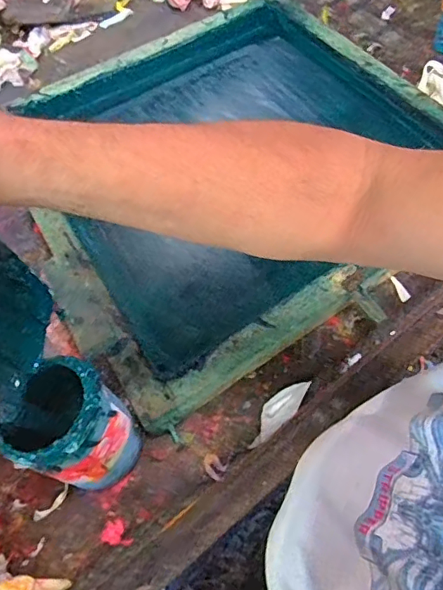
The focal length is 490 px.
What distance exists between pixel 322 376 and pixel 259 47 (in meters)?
0.673

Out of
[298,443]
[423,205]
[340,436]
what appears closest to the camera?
[423,205]

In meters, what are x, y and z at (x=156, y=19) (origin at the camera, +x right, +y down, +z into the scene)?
(-0.145, -0.619, 1.065)

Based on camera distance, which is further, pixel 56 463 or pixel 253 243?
pixel 56 463

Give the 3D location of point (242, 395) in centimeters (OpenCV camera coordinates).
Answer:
(2.8, 12.2, 62.2)

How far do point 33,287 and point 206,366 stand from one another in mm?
232

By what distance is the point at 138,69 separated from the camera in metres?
0.907

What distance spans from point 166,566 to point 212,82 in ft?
2.547

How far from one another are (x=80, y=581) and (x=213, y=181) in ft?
1.604

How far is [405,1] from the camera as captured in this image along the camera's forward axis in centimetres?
98.9

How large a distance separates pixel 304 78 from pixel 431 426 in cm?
74.5

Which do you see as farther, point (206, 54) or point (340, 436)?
point (206, 54)

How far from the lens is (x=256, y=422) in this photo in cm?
61.0

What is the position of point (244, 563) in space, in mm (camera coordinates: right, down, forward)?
(69, 724, 1411)

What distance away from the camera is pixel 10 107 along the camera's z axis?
899 mm

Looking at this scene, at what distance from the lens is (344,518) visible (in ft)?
1.245

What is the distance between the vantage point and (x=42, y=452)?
0.450 metres

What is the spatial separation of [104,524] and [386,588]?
35.8cm

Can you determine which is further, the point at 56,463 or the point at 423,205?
the point at 56,463

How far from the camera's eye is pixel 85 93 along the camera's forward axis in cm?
90.3

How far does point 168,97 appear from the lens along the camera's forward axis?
2.972 ft

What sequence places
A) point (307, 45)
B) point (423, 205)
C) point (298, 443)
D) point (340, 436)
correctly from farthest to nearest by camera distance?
point (307, 45)
point (298, 443)
point (340, 436)
point (423, 205)

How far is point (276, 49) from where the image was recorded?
0.932 m
